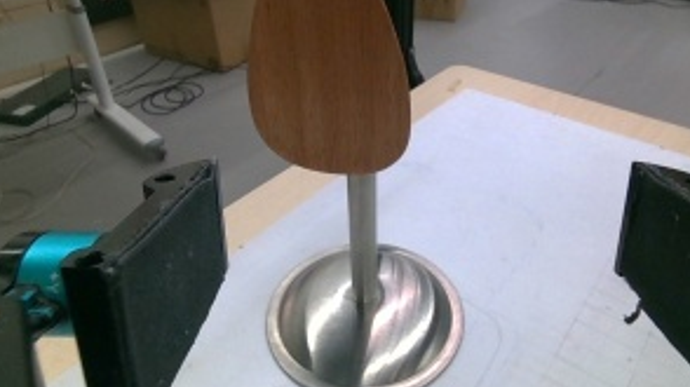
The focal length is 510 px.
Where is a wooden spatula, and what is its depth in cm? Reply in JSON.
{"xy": [327, 64], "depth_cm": 20.1}
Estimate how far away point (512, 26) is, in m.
2.759
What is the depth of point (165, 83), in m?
2.216
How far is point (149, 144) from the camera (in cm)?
167.4
